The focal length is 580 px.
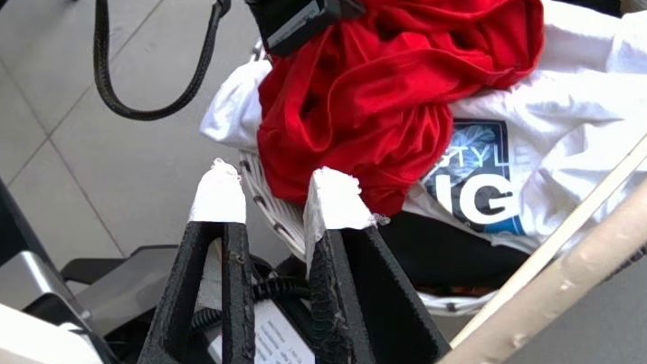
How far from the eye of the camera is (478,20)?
452 millimetres

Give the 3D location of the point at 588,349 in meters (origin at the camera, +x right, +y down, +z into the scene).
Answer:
(0.304, 0.197, 0.734)

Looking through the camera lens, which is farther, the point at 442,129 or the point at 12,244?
the point at 12,244

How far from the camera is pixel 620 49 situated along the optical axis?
0.444 m

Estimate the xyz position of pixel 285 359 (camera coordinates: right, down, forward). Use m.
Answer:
(-0.039, 0.178, 0.587)

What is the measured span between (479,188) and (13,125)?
108.9 centimetres

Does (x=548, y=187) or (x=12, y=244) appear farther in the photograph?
(x=12, y=244)

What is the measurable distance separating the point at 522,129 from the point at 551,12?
88 mm

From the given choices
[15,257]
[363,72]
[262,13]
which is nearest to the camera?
[262,13]

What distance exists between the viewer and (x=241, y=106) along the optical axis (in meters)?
0.567

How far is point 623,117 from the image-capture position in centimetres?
43.3

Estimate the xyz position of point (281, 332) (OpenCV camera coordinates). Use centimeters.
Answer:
(-4.3, 15.3, 59.5)

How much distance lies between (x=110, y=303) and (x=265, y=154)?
33.6cm

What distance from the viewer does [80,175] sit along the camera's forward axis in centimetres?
110.2

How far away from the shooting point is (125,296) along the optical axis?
27.10 inches

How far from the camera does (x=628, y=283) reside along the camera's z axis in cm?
74.3

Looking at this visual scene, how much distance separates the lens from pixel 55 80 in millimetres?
1178

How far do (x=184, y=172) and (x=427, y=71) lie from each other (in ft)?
2.146

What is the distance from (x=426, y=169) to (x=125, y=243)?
28.29 inches

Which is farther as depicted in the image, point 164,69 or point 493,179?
point 164,69

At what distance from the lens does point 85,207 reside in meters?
1.082

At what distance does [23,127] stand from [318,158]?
3.224ft

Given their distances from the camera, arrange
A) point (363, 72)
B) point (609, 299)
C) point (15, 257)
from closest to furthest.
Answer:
point (363, 72) < point (15, 257) < point (609, 299)
